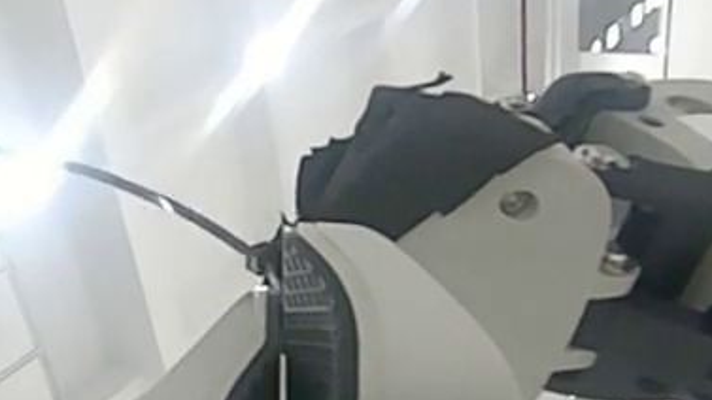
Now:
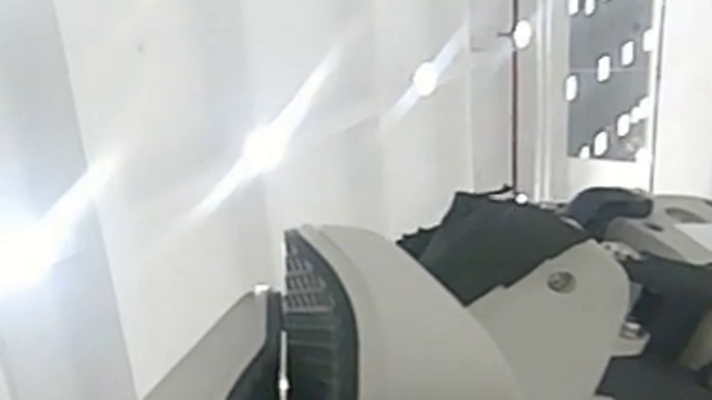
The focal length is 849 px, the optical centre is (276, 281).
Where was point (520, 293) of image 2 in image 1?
[466, 220]
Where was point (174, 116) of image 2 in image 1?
[172, 27]
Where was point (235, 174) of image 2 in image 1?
[236, 87]
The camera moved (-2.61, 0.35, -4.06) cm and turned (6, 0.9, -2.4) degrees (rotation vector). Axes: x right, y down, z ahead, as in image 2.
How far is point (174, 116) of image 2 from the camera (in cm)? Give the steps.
Match in image 1: (172, 27)
Lens distortion: small
With the camera's turn undone = (172, 27) rotated by (-6, -0.9, 2.4) degrees = (170, 117)
Parallax in x = 170 - 174 = -4 px, too small to triangulate
Depth ~ 588.6 cm
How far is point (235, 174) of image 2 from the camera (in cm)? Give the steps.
Match in image 1: (236, 87)
Lens distortion: small
With the camera's turn undone = (236, 87) rotated by (-6, -0.9, 2.4) degrees = (230, 177)
Parallax in x = 230 - 235 = -5 px, too small to triangulate
Depth ~ 626.1 cm
